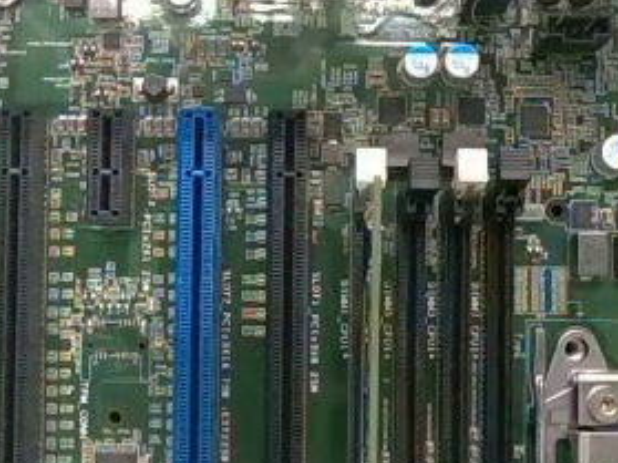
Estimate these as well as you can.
(1) If I'm looking through this camera, how far away is point 27,140 (inches)?
Solution: 8.1
(2) What's the camera's distance to point 100,120 (inches)?
Solution: 8.0
(3) So how far away from us is point 32,136 in this picture (inches)?
Solution: 8.1
(4) Checking: how far is point 340,16 from point 100,120 (inches)?
Solution: 2.4
(5) What's the camera depth reading for point 340,16 (inches)?
Solution: 8.3
(6) In this photo, does point 56,346 lie less than 6 inches from the point the shot was taken from? True or false?
Solution: False.
(7) How much distance lies between point 56,346 and point 470,293, point to point (inches)?
Solution: 3.8
